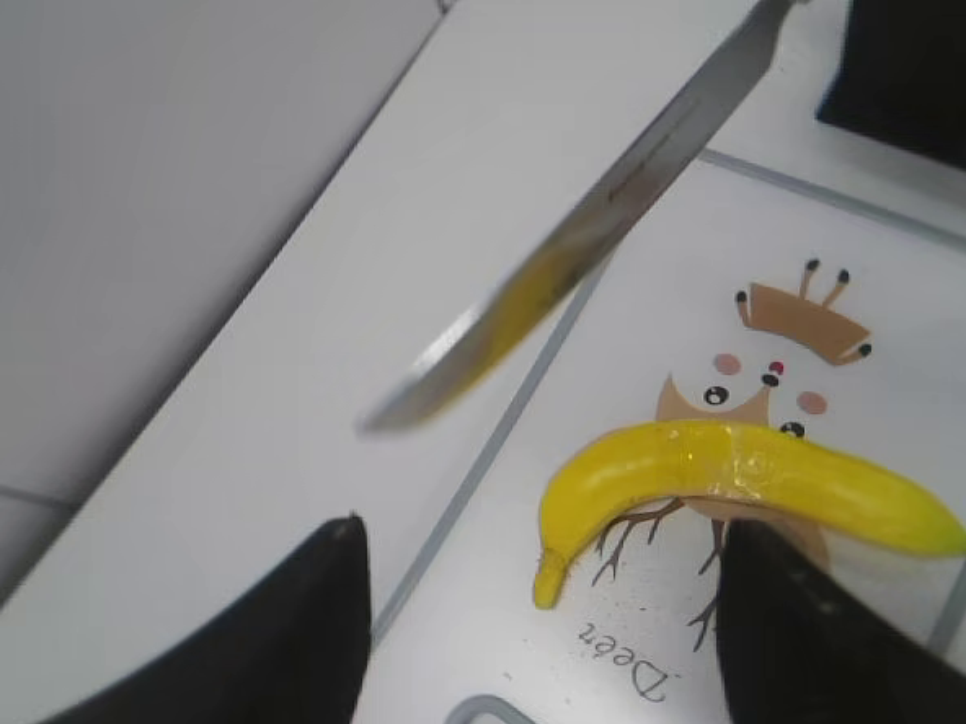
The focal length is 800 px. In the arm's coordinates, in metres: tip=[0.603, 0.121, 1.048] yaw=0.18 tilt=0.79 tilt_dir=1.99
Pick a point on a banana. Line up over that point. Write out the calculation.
Banana: pixel (753, 465)
Spot straight below the gripper: (668, 669)
Error right in the picture ≈ 0.043 m
Error up in the picture ≈ 0.082 m
Picture right, in the arm's axes = (cos(yaw), sin(yaw)) = (cos(0.18), sin(0.18)) = (0.984, 0.179)
Picture up, in the arm's axes = (-sin(yaw), cos(yaw)) = (-0.179, 0.984)
Move = error right * picture right + error up * picture up = 0.043 * (0.984, 0.179) + 0.082 * (-0.179, 0.984) = (0.028, 0.088) m
New position = tip + move = (0.603, 0.121) + (0.028, 0.088) = (0.631, 0.209) m
Length of the move = sqrt(0.028^2 + 0.088^2) = 0.092 m
Lined up before the move (within 0.02 m)? 0.092 >= 0.02, so no
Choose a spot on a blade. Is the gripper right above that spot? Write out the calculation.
Blade: pixel (480, 338)
Spot straight below the gripper: (668, 669)
Error right in the picture ≈ -0.093 m
Error up in the picture ≈ 0.170 m
Picture right, in the arm's axes = (cos(yaw), sin(yaw)) = (cos(0.18), sin(0.18)) = (0.984, 0.179)
Picture up, in the arm's axes = (-sin(yaw), cos(yaw)) = (-0.179, 0.984)
Move = error right * picture right + error up * picture up = -0.093 * (0.984, 0.179) + 0.170 * (-0.179, 0.984) = (-0.122, 0.151) m
New position = tip + move = (0.603, 0.121) + (-0.122, 0.151) = (0.481, 0.272) m
Length of the move = sqrt((-0.122)^2 + 0.151^2) = 0.194 m
Lined up (within 0.02 m)? 0.194 >= 0.02, so no
